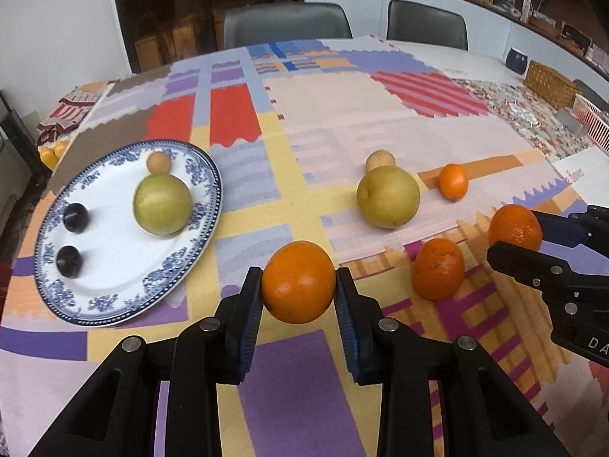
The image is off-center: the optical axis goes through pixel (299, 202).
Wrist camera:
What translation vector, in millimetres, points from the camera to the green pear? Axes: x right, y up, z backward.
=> -97, 3, -175
